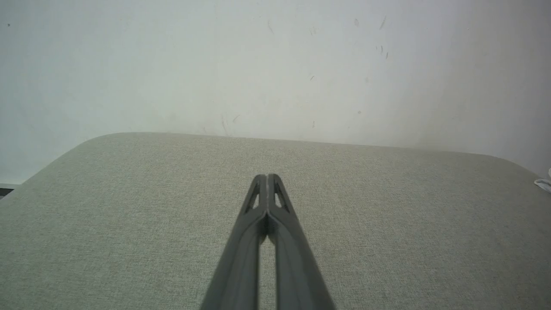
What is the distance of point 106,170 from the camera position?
0.34m

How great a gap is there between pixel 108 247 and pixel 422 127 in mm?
771

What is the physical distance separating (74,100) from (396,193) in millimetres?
821

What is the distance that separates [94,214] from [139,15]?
0.46 metres

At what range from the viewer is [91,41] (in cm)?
51.1

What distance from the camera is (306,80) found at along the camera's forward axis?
564 mm

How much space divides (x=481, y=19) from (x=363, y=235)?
2.065 ft

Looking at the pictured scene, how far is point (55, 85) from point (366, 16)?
83.2 centimetres

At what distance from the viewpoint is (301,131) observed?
0.64 m

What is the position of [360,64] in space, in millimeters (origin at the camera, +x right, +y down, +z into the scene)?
(226, -218, 545)

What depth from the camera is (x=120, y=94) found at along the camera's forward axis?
0.58 metres

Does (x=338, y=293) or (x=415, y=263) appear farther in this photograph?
(x=415, y=263)

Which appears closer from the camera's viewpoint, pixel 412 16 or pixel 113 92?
pixel 412 16

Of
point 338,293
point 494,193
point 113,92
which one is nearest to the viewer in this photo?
point 338,293

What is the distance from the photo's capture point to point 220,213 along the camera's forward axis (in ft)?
0.88

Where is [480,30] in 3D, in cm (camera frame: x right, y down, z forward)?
(52.0, -29.6, 50.3)

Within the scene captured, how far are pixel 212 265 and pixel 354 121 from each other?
54.4 cm

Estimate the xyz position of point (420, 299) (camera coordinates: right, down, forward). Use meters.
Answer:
(0.142, 0.145, 0.198)

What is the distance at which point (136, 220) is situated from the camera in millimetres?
255

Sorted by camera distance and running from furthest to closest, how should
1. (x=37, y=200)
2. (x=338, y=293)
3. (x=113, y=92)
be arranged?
(x=113, y=92)
(x=37, y=200)
(x=338, y=293)

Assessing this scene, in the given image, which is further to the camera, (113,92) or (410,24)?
(113,92)

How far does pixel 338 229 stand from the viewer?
256mm

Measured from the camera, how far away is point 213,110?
23.83 inches
